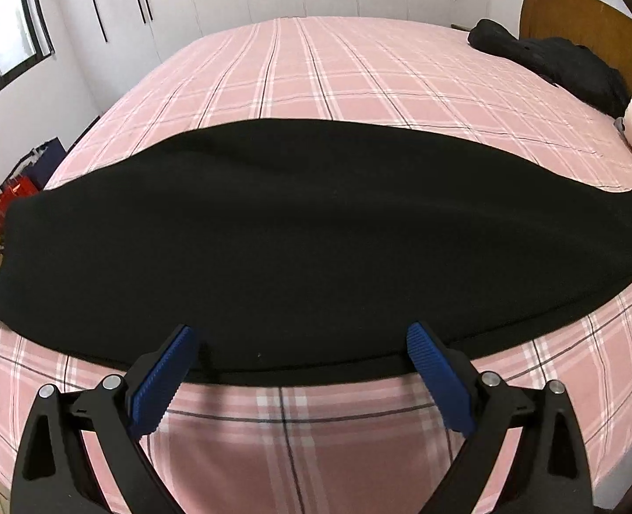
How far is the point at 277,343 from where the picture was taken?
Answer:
13.4cm
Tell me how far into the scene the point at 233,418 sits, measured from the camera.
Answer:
11.6cm
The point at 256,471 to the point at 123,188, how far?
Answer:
24.0cm
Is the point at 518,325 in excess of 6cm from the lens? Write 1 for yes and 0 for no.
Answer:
1
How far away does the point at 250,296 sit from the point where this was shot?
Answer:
14.8cm
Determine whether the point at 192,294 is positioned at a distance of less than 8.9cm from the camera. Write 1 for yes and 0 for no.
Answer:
0
